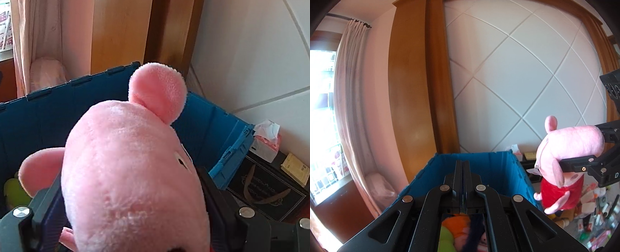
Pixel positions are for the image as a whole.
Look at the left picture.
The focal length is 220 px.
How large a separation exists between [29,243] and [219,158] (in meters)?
0.585

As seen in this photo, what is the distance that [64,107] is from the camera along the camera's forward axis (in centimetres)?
51.2

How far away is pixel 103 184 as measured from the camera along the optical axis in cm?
7.1

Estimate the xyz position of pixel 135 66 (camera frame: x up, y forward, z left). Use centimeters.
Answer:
(18.5, 65.8, 5.7)

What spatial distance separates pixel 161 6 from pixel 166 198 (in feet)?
2.280

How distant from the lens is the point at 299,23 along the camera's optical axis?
0.479 m

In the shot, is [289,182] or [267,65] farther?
[267,65]

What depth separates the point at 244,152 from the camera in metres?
0.438

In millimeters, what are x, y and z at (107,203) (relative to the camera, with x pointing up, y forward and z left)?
(-25, 66, 15)

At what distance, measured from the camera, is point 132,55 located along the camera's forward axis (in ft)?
2.438

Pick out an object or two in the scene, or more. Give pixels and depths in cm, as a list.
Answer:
- blue plastic crate (225, 156): 39.3 cm
- pink plush pig (133, 192): 6.8 cm

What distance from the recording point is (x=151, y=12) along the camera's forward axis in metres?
0.621

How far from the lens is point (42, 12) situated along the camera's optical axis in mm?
1111

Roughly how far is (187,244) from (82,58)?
1346mm

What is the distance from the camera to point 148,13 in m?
0.624

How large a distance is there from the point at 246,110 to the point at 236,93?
6.7 cm

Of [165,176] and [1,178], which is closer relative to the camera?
[165,176]

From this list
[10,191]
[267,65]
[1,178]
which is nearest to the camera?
[10,191]
